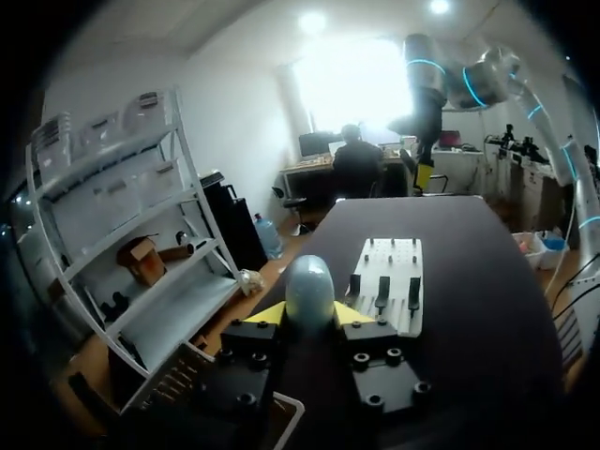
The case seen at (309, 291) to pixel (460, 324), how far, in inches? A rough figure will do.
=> 13 in
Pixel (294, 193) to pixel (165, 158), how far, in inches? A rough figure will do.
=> 73 in
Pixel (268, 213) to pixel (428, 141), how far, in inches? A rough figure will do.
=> 91 in
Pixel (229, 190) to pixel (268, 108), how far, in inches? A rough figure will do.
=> 58 in
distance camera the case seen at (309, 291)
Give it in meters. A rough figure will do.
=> 0.09 m
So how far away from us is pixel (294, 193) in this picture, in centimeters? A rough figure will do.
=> 284 cm
